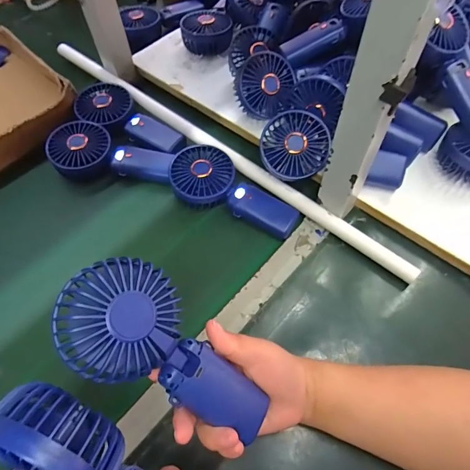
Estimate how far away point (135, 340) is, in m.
0.25
